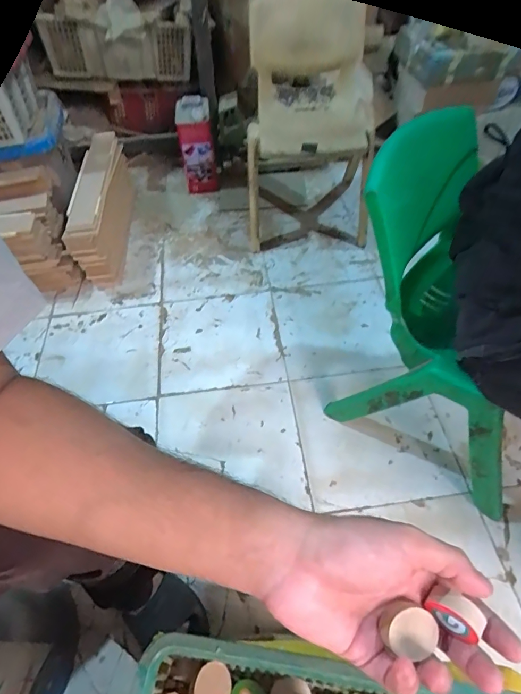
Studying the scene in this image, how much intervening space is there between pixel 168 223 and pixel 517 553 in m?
1.240

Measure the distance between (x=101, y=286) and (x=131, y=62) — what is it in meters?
0.744

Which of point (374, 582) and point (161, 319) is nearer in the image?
point (374, 582)

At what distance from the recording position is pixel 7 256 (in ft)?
0.843

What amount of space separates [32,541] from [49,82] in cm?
152.2

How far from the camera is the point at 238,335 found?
104.4 cm

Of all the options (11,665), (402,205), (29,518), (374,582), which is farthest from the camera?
(402,205)

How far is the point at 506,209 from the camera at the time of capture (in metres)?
0.419

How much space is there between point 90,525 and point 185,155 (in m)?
1.333

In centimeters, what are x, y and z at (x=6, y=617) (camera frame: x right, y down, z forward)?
(-30.0, 31.9, 48.1)

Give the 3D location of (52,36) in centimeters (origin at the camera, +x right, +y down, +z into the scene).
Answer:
(-61.5, -91.9, 120.8)

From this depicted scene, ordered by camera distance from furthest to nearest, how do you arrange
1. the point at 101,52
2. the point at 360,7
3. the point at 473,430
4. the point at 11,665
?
the point at 101,52 → the point at 360,7 → the point at 473,430 → the point at 11,665

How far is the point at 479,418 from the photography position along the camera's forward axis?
1.947 feet

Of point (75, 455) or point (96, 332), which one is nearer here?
point (75, 455)

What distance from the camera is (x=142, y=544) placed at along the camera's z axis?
233mm

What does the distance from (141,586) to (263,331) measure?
60.7 cm

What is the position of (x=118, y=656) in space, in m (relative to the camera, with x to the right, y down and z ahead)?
(-0.225, 0.490, 0.646)

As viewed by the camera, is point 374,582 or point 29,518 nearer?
point 374,582

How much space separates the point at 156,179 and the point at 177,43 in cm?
42.4

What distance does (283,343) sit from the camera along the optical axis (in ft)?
3.381

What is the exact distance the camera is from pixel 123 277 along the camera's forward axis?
3.827 ft

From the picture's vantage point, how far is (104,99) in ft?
4.764

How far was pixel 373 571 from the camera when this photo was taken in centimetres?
21.3
